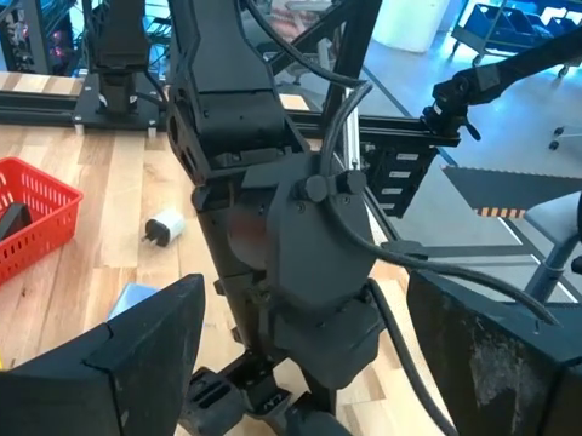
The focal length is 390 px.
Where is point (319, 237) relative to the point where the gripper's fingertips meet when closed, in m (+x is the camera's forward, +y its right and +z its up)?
(0.074, 0.007, 0.011)

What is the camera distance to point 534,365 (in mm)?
63

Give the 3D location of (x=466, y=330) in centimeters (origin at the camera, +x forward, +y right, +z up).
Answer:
(8.1, 3.5, -2.3)

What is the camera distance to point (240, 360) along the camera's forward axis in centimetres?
27.6

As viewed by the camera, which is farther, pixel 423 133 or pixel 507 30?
pixel 507 30

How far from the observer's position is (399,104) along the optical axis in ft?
9.686

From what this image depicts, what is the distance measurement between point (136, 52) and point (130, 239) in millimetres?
272

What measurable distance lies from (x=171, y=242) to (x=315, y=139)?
0.366 m

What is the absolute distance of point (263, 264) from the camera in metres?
0.190

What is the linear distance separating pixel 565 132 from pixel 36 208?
156.02 inches

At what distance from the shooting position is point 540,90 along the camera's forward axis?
420.2cm

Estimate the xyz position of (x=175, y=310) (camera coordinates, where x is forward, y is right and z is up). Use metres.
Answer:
(0.080, -0.024, -0.019)

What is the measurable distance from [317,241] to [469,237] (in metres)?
2.037

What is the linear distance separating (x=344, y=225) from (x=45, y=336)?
0.300 metres

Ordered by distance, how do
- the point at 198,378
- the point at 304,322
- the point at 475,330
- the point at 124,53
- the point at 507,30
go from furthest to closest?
the point at 507,30, the point at 124,53, the point at 198,378, the point at 304,322, the point at 475,330

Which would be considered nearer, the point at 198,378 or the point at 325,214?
the point at 325,214

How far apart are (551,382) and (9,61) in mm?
2600

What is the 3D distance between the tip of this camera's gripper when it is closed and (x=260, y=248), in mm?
80

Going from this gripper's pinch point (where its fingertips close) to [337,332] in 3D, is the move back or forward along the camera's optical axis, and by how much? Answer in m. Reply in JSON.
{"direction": "forward", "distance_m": 0.106}

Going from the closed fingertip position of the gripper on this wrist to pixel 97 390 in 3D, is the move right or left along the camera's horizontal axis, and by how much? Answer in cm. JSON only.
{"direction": "left", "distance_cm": 3.2}

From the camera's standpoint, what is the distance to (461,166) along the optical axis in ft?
8.497

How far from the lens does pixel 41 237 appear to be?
0.373 metres

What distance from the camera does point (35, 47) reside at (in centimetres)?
164.9

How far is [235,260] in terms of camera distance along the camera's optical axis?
0.233 m

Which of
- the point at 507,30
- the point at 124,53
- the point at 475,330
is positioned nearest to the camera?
the point at 475,330

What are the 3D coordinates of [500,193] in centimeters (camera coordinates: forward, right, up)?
(241.8, 126.5, 15.0)

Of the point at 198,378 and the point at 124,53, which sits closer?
the point at 198,378
